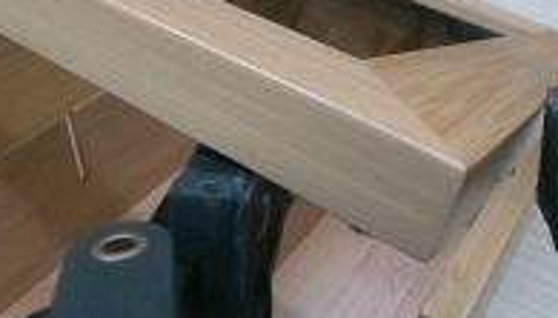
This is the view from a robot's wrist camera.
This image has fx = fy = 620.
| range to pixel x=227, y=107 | 8.2 cm |
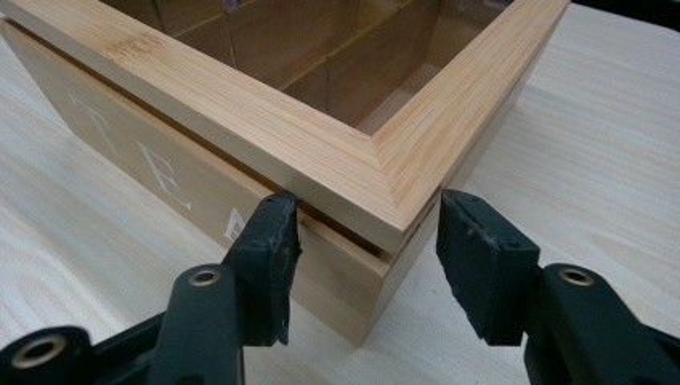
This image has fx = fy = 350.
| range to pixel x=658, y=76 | 31.8 cm |
